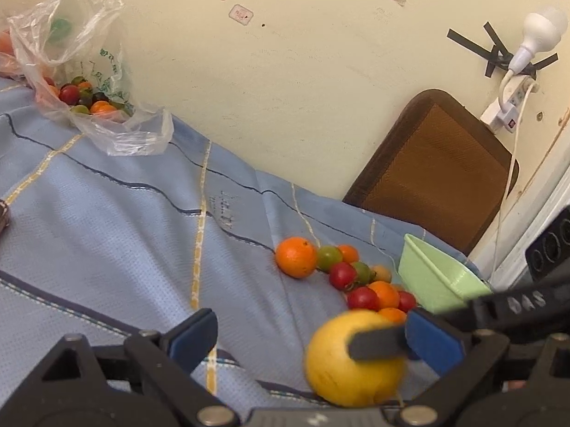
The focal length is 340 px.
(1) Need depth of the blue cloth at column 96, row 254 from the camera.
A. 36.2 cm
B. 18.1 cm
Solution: B. 18.1 cm
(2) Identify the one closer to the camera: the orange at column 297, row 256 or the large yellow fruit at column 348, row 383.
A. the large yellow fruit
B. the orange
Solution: A. the large yellow fruit
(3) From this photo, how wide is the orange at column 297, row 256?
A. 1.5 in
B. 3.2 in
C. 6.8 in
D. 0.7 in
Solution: A. 1.5 in
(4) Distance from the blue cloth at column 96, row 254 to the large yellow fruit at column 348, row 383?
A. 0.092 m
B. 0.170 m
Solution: B. 0.170 m
